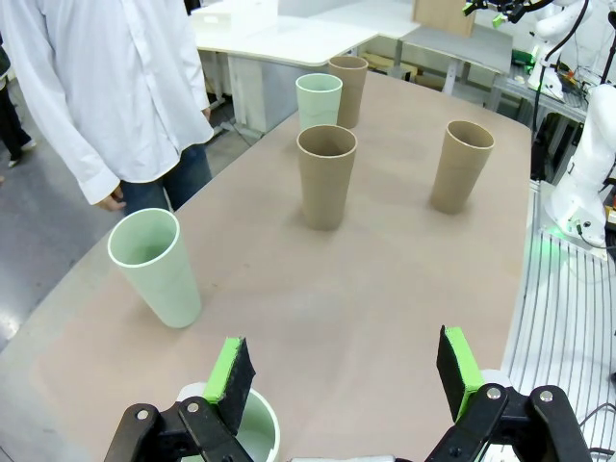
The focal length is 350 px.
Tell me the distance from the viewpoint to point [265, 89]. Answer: Its depth is about 2.113 m.
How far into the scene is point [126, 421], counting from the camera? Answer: The camera is 0.081 m from point [126, 421].
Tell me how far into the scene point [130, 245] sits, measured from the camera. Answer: Estimated at 0.386 m.
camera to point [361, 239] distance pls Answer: The camera is 0.572 m from point [361, 239].
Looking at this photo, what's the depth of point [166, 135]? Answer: Depth: 0.769 m.
